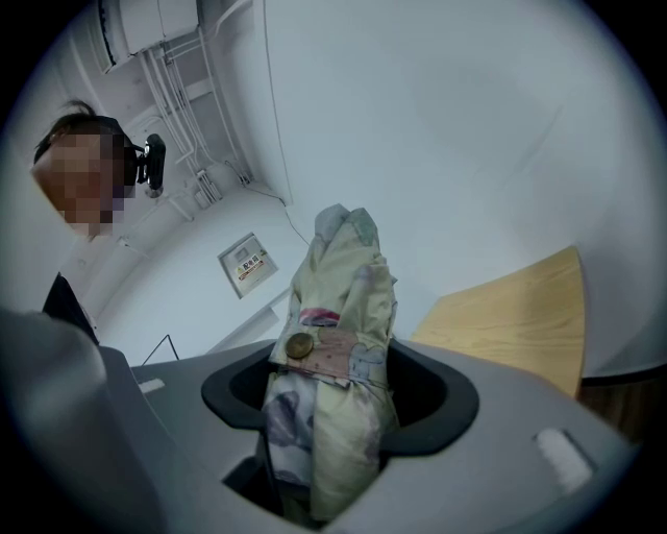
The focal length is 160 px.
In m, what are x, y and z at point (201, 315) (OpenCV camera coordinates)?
(-1.252, 0.479, 1.186)

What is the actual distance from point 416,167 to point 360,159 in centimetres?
24.5

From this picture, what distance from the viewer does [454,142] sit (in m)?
0.273

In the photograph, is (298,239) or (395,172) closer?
(395,172)

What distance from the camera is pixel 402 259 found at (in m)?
0.749

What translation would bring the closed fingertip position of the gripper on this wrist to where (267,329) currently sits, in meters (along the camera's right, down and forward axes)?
(-0.600, 0.527, 1.192)

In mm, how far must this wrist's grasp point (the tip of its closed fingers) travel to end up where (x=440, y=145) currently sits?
505

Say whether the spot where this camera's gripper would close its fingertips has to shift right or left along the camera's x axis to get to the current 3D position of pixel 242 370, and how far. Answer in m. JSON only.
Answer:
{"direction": "left", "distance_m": 0.031}

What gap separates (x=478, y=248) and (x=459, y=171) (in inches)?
9.61

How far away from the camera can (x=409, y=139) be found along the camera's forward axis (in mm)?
362

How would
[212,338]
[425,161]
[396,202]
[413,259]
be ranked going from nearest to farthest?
[425,161] → [396,202] → [413,259] → [212,338]

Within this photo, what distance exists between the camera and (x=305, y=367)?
62 mm

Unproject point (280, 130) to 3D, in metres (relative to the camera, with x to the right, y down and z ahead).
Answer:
(-0.351, -0.873, 0.815)

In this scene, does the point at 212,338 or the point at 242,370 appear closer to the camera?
the point at 242,370

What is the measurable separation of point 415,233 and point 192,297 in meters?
1.906

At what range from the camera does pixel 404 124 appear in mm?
339

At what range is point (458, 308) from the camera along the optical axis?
0.480 m

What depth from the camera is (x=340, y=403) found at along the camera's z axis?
0.195 feet

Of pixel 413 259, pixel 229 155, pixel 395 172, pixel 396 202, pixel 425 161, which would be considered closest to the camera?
pixel 425 161

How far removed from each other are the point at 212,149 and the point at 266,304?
173.9cm

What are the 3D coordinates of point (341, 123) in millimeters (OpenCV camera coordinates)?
(26, -551, 493)

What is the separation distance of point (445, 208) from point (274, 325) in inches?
57.12

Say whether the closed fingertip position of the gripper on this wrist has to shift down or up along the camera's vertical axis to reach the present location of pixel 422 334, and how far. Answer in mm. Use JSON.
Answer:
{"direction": "down", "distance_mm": 225}

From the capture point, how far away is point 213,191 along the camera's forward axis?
1540 mm

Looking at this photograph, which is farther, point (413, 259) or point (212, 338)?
point (212, 338)

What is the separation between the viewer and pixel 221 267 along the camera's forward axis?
136.7 centimetres

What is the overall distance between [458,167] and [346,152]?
446mm
